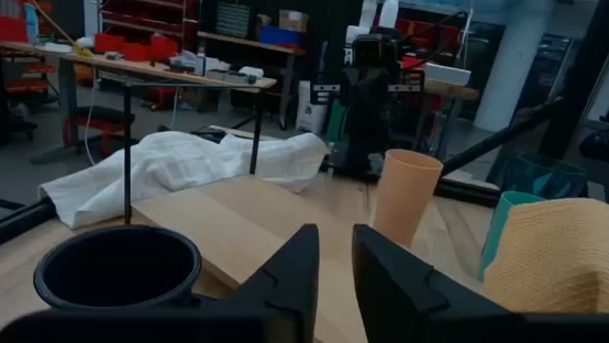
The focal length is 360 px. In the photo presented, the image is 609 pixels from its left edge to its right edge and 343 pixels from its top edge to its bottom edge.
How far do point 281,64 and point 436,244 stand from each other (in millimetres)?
4809

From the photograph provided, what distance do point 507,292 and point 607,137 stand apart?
0.945 m

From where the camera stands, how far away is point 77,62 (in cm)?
239.5

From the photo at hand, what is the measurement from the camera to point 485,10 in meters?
4.908

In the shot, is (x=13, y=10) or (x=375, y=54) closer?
(x=375, y=54)

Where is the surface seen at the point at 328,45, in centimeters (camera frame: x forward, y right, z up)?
(507.6, 33.5, 177.7)

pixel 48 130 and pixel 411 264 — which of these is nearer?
pixel 411 264

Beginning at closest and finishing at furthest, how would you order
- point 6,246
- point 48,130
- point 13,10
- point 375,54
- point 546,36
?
1. point 6,246
2. point 375,54
3. point 13,10
4. point 48,130
5. point 546,36

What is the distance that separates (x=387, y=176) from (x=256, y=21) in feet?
16.651

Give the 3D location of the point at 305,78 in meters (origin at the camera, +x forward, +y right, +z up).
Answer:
(5.175, 0.008, 1.336)

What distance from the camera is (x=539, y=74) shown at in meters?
4.964

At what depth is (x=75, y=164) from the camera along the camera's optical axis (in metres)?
2.788

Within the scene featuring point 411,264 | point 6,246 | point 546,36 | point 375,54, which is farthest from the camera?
point 546,36

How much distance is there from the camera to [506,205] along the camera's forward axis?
0.387 m

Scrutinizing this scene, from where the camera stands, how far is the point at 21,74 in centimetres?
319.7

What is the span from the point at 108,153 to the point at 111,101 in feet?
5.406

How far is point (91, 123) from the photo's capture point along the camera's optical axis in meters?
2.922

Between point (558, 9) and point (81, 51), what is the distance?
5.738 m

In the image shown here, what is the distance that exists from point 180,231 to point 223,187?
133 millimetres

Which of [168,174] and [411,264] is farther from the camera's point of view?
[168,174]

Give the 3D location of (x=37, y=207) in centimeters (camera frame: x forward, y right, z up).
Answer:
(43.0, -32.4, -4.4)

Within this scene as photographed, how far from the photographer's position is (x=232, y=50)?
5.087 meters

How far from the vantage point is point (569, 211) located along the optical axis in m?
0.221
